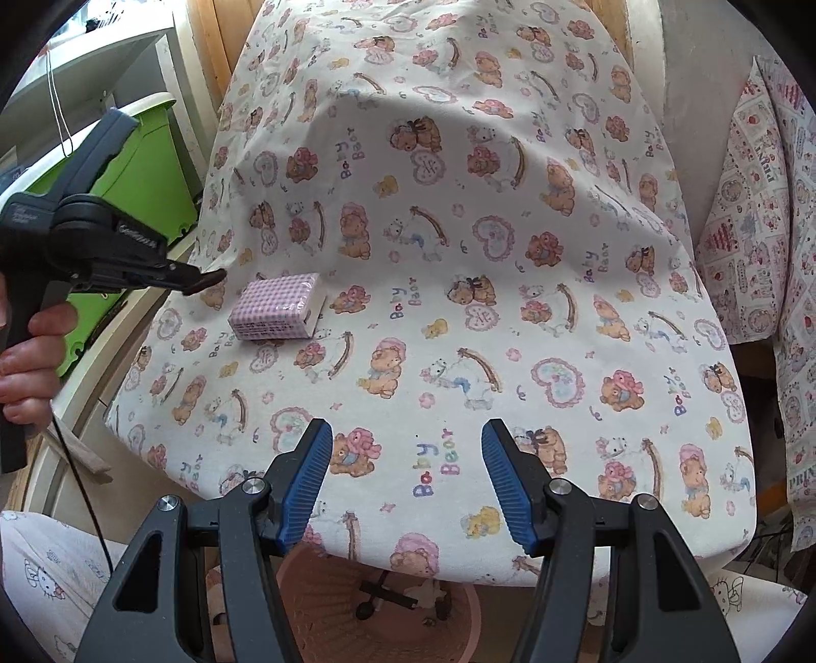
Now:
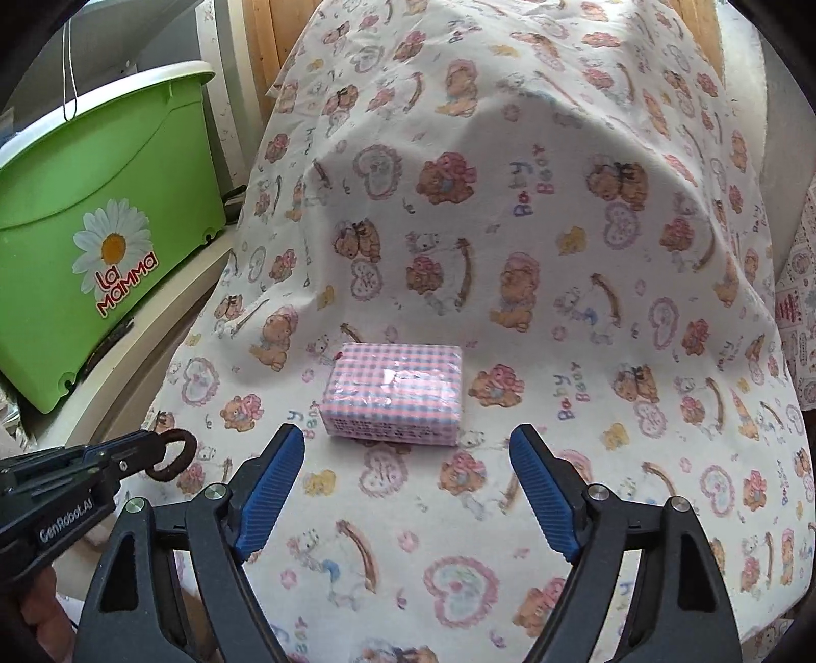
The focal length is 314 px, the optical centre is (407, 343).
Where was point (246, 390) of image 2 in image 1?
[198, 326]
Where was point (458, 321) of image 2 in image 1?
[322, 258]
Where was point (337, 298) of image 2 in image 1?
[253, 256]
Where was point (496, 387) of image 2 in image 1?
[350, 301]
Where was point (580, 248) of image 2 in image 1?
[394, 190]
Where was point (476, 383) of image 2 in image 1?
[337, 300]
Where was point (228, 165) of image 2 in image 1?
[197, 170]
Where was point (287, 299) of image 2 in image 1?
[223, 261]
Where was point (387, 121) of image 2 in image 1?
[271, 133]
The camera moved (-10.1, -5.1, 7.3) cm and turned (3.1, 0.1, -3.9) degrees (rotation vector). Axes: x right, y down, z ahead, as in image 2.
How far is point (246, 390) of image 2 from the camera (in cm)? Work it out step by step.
Same point in image 1: (198, 326)
Lens distortion: too large to triangulate
Depth by eye ~ 20.0 cm
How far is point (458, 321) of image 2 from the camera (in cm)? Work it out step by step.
Same point in image 1: (322, 258)
Lens distortion: small
Without the rotation = (322, 258) rotated by (-3.1, -0.1, 3.9) degrees = (328, 270)
Shift in x = 328 - 458 = -130 px
Pixels from centre = 328 - 407 = -79 px
Depth = (focal length * move right - pixels from centre * move ahead) / shift = (314 * (-10.1) - (-79) * 7.3) / (-130) = (-3171.4 - (-576.7)) / (-130) = -2594.7 / (-130) = 20.0 cm
